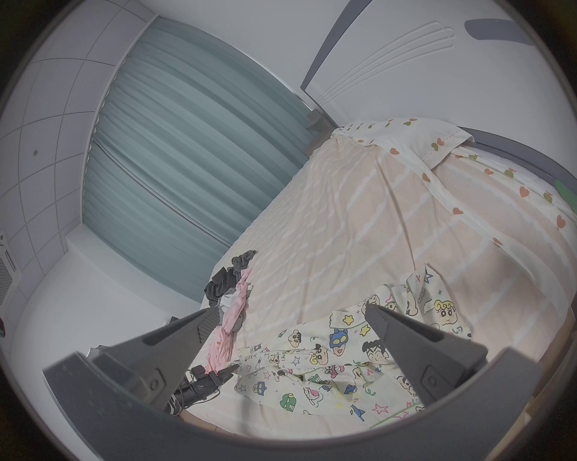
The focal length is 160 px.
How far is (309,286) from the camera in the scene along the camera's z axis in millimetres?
428

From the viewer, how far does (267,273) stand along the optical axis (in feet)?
2.197

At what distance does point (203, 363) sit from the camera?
0.634 m

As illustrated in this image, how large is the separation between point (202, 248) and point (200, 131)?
4.596 ft

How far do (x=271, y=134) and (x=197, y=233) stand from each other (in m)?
1.433

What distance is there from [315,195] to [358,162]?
0.267 m

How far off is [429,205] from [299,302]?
402 mm

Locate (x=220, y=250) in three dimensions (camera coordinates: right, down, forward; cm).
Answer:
(-89.9, 26.0, 194.6)

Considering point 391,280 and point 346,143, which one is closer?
point 391,280

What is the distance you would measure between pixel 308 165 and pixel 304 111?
67.4cm

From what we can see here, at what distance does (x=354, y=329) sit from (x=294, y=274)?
29.0 centimetres

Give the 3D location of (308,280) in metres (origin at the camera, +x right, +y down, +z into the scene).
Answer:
(0.061, 0.146, 0.445)

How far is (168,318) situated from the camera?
1951mm

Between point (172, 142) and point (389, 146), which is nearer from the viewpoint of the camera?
point (389, 146)

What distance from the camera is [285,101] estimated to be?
3.950 feet

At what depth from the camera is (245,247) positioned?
1.168 metres

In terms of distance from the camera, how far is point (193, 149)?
1.294 metres

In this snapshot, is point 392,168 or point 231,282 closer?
point 392,168

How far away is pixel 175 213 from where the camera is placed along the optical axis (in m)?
1.613

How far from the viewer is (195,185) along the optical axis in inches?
58.46

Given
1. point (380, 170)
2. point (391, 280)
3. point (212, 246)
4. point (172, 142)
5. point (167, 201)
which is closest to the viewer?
point (391, 280)

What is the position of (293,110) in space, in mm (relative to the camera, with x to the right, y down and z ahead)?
(50, -1144, 1252)

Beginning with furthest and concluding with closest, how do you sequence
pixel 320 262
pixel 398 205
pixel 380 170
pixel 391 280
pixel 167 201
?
pixel 167 201, pixel 320 262, pixel 380 170, pixel 398 205, pixel 391 280
